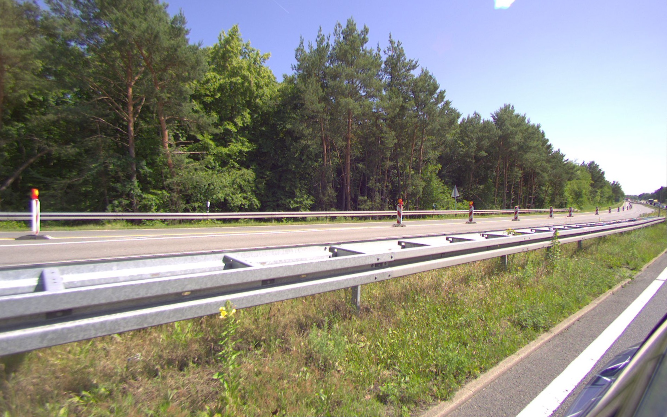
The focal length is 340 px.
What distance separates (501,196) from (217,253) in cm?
5975

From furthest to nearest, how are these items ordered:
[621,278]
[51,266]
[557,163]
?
[557,163]
[621,278]
[51,266]

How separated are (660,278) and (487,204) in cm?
4177

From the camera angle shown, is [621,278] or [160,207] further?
[160,207]

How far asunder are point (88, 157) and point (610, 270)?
85.2ft

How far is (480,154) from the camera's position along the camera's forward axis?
1798 inches

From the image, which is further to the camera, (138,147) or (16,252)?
(138,147)

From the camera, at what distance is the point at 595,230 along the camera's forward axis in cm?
972

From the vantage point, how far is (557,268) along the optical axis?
22.2 ft

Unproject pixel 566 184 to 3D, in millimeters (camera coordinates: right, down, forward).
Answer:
(51386, -4306, 74788)

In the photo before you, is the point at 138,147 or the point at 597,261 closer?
the point at 597,261

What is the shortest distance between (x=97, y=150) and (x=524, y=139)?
1842 inches

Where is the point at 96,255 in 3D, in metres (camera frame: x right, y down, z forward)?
(-4.86, 1.03, 7.19)

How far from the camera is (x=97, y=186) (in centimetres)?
2178

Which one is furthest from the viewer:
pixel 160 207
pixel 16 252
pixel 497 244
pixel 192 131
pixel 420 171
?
pixel 420 171

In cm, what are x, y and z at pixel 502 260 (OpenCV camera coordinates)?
(322, 100, 639)

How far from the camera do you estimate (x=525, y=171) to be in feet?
194

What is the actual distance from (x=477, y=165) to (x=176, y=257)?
47.2 meters

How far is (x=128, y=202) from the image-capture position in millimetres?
24732

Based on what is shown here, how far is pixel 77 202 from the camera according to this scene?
2181cm

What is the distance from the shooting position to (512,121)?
47306 millimetres

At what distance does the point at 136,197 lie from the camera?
21503mm

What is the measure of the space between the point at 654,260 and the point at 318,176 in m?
23.1
